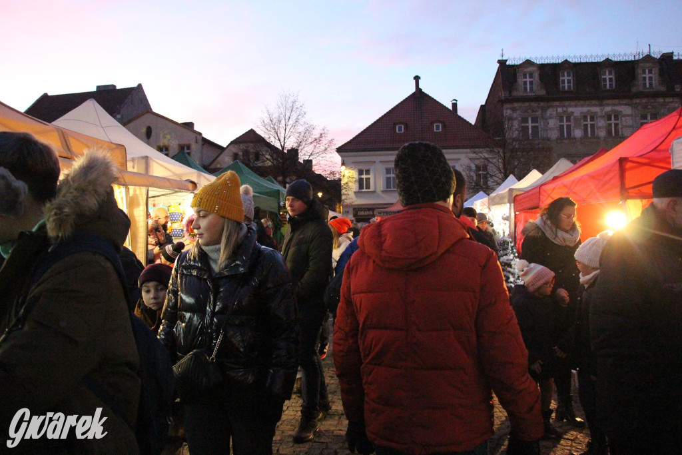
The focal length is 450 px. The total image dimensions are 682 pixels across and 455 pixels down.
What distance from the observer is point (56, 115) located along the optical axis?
140 feet

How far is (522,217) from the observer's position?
36.1ft

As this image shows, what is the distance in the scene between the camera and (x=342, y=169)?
1331 inches

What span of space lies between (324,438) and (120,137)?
6103 mm

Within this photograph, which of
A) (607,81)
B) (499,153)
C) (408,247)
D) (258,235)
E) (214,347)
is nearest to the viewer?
(408,247)

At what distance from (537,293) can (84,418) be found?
3250mm

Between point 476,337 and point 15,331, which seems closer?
point 15,331

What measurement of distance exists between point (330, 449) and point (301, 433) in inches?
12.1

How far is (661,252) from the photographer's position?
2062 millimetres

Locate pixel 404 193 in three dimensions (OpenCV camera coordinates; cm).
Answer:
(25, -13, 177)

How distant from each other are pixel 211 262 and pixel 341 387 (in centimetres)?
99

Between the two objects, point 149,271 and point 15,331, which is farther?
point 149,271

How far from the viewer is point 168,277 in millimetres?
3266

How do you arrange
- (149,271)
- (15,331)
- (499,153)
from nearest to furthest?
1. (15,331)
2. (149,271)
3. (499,153)

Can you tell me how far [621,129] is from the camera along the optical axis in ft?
121

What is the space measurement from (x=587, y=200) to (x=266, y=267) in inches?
197

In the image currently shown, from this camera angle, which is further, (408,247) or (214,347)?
(214,347)

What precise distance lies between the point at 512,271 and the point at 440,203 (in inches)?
182

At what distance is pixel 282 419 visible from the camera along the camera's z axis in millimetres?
4195

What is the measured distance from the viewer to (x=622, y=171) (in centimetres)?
508

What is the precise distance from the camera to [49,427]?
1.18m

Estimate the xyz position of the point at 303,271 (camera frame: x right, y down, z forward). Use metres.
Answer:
(-0.33, 0.39, 3.97)

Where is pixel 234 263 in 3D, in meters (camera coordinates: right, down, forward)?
(-0.55, 0.19, 2.29)
